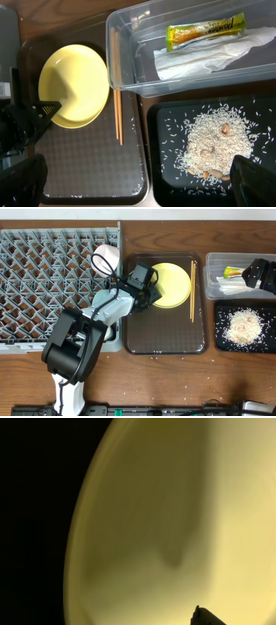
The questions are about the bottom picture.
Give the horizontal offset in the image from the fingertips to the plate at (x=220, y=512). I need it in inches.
2 inches right or so.
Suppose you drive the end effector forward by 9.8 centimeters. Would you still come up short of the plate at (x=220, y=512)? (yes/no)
No
